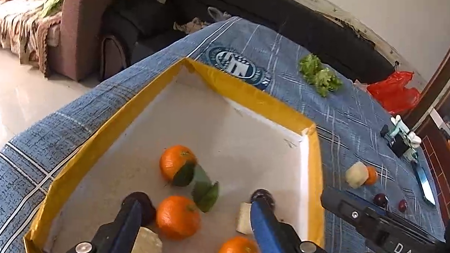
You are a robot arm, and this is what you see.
Could a parallel gripper set to 0.6 inches close around the orange?
Answer: no
If you stretched a string from the orange at (x=178, y=217) straight to the brown armchair at (x=105, y=2), how long would it be? Round it.
Answer: About 53 inches, straight-line.
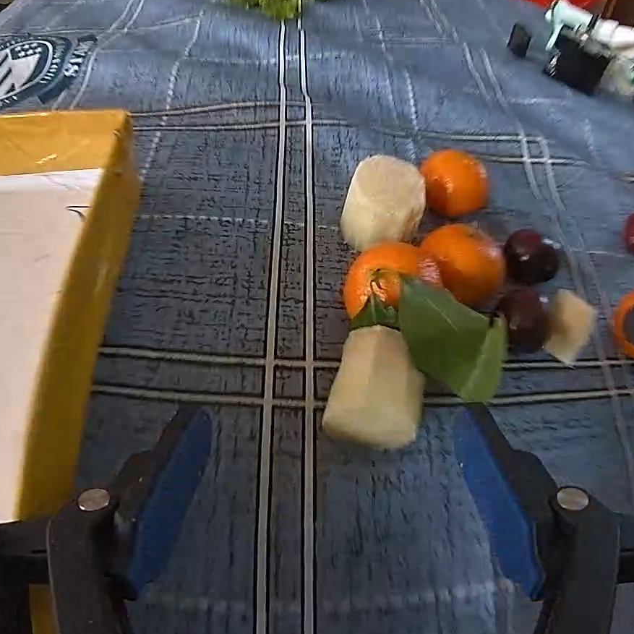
Could a parallel gripper set to 0.46 inches close around the green leaf?
Answer: no
If you stretched a string from the blue checked cloth at (x=228, y=254) straight to the green leaf at (x=452, y=341), how long would it be? Round it.
Answer: About 4 inches, straight-line.
